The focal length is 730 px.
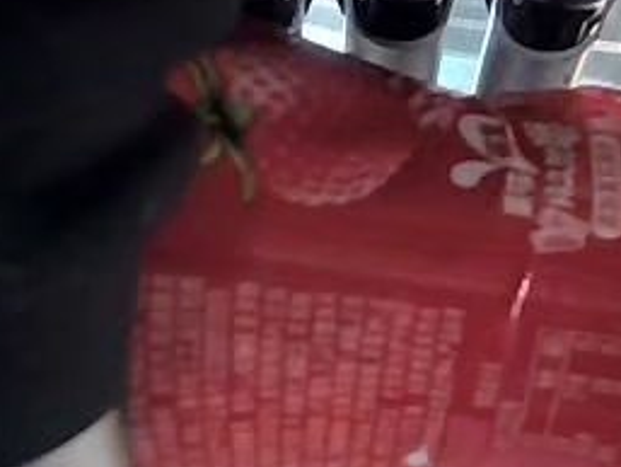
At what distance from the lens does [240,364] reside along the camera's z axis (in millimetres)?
86

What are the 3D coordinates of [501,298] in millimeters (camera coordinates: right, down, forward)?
(23, 8, 88)

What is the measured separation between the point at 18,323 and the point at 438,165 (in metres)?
0.06

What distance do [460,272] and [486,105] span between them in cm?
2.7

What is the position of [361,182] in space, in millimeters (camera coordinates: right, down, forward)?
(6, -6, 89)

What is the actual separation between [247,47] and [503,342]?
4.8cm

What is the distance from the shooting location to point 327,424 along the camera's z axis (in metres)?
0.09

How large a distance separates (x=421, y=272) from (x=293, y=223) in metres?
0.02

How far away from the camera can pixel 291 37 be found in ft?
0.33

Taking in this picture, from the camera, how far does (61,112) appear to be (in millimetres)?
52

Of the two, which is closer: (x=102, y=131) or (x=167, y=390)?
(x=102, y=131)

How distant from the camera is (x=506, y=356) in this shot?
0.09 meters

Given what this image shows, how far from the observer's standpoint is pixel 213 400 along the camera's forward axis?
0.09 metres

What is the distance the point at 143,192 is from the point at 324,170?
32mm

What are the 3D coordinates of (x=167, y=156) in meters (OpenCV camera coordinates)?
(-0.012, -0.007, 0.063)

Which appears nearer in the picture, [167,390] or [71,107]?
[71,107]

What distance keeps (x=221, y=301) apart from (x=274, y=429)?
18mm

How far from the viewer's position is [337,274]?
8.6 cm

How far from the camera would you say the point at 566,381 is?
0.09m

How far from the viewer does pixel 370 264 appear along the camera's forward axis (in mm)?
86
